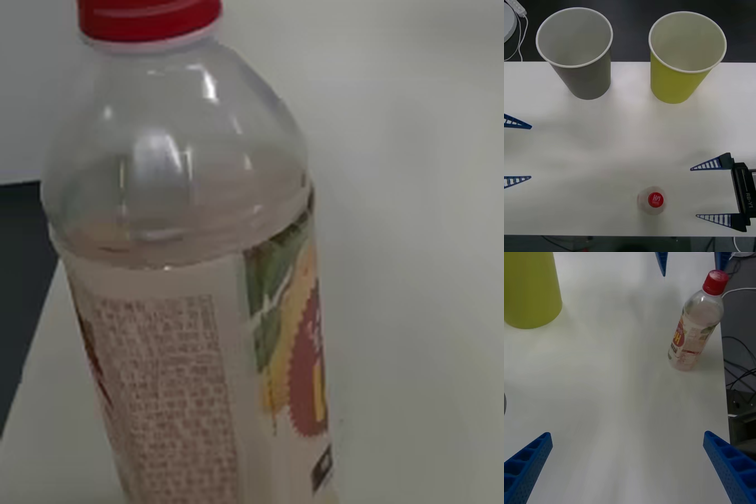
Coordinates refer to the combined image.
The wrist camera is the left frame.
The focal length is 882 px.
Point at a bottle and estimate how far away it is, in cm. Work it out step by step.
Position in the image: (195, 286)
Endpoints: (69, 287), (316, 248)
Apparent size = √((316 − 69)² + (287 − 248)²) = 250 px
Actual size ≈ 6.2 cm
Depth = focal length × actual size ÷ apparent size = 882 × 6.2 ÷ 250 = 21.9 cm
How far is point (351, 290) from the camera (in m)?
0.418
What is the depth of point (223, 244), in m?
0.198
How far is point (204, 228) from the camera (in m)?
0.196
